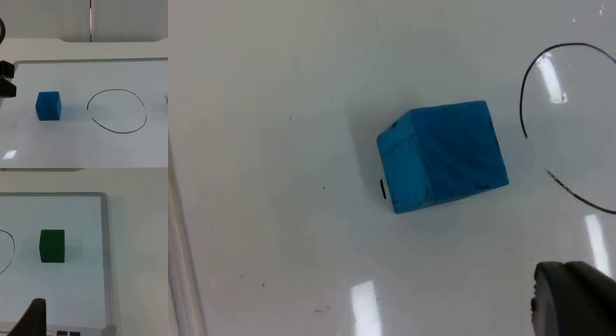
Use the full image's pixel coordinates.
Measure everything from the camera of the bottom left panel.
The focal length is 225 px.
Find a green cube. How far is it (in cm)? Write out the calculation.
Pixel: (52, 246)
Endpoints: (52, 229), (52, 262)
Apparent size = 262 - 229 = 33 px
True size ≈ 6.7 cm
Distance = focal length × true size / apparent size = 225 × 6.7 / 33 = 45.7 cm
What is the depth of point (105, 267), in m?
0.453
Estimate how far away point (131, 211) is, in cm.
55.6
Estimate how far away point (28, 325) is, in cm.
8.9
